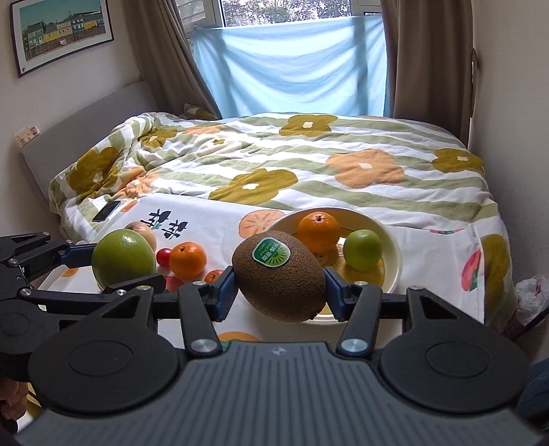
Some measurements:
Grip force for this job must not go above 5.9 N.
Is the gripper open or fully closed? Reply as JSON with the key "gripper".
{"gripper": "open"}
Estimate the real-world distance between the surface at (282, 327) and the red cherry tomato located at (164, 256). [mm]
221
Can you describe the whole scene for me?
A black gripper is in the foreground of a room, with a brown faceted object between its fingers. Behind it are a round cream dish and several round red, orange and green items on a pale surface. Further back are a patterned cloth in cream, green and yellow, and a window with a blue curtain between brown drapes.
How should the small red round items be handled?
Gently, with a light grip.
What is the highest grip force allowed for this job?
5.9 N
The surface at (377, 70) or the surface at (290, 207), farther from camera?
surface at (377, 70)
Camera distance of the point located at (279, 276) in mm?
119
